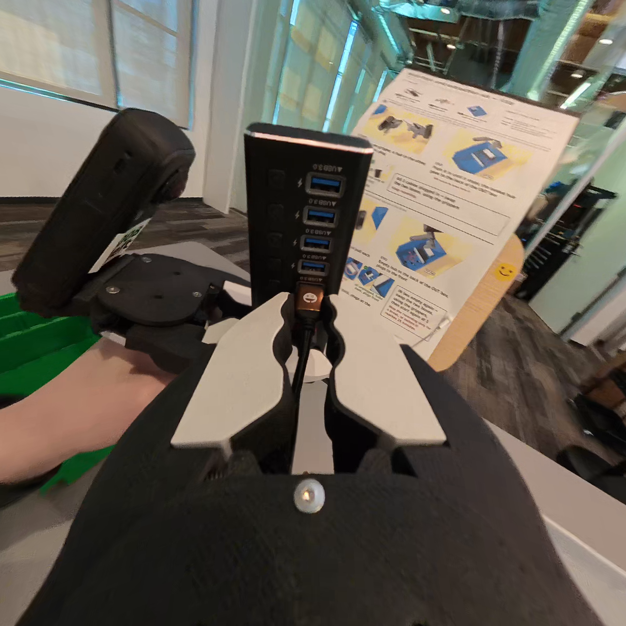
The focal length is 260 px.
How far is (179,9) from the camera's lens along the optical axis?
2.28 meters

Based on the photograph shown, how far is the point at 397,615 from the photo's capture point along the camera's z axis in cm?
3.8

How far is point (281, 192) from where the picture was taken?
0.361ft

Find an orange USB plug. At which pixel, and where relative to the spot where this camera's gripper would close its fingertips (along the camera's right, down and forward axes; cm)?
(310, 298), offset (0.0, -0.1, -0.9)

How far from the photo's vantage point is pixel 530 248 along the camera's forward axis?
122.20 inches

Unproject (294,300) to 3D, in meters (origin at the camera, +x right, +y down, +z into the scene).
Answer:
(-0.009, -0.007, 0.137)

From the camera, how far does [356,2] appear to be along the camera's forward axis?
12.207 ft

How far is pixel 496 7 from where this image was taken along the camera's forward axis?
281.0 centimetres

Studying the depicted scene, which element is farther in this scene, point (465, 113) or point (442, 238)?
point (465, 113)

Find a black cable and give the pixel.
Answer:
[303, 352]

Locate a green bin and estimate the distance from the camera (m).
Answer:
[37, 338], 0.350 m

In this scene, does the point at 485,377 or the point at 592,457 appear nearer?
the point at 592,457

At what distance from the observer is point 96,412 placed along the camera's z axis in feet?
0.48

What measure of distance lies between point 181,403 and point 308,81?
5234 millimetres

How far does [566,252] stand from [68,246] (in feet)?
17.30

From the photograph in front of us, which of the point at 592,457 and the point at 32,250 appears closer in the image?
the point at 32,250

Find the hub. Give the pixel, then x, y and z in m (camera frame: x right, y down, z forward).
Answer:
(281, 203), at (-0.014, -0.047, 0.113)

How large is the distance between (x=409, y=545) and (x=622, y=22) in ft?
12.66

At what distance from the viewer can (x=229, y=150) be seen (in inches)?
115.76

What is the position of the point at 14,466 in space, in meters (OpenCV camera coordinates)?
(-0.158, 0.081, 0.139)

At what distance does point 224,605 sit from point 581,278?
4.83 m
